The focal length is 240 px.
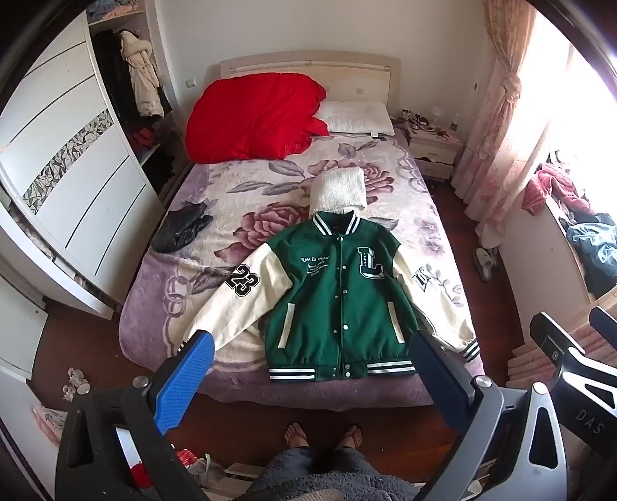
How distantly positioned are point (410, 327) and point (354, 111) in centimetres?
146.1

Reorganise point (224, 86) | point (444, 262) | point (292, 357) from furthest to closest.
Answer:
point (224, 86) → point (444, 262) → point (292, 357)

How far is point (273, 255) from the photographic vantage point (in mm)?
914

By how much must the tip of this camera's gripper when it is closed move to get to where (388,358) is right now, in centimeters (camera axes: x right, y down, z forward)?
(24.0, 27.3, 54.8)

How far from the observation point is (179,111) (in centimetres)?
167.0

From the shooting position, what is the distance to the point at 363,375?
26.40 inches

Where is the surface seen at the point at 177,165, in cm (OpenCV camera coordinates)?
(-139.0, -99.0, 203.8)

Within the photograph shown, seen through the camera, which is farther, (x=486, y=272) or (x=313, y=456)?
(x=486, y=272)

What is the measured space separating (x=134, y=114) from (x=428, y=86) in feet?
7.898

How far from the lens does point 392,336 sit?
0.717 metres

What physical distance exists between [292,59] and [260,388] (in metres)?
2.051

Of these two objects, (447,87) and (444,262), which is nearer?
(444,262)

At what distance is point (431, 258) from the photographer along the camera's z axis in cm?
91.9

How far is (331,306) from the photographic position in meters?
0.775

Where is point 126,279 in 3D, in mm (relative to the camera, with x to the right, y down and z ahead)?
(-1300, 129, 1296)

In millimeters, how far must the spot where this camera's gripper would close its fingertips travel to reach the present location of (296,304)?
648

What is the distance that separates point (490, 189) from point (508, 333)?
106.0 cm

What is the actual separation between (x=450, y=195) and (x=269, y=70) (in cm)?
189.1

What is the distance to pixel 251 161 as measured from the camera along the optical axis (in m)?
1.285

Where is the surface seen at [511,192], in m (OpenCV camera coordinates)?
(1.366, -0.468, 1.153)

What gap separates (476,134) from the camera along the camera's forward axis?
54.17 inches

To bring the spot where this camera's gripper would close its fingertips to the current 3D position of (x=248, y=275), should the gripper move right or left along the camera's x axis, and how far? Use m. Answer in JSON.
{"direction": "left", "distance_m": 0.231}

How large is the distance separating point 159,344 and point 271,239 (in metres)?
0.609

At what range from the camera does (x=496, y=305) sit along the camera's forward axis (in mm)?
1291

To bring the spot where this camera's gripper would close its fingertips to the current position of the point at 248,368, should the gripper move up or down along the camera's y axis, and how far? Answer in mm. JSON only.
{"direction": "down", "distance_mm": 301}

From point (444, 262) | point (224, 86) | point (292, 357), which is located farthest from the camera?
point (224, 86)

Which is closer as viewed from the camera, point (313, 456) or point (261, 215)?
point (313, 456)
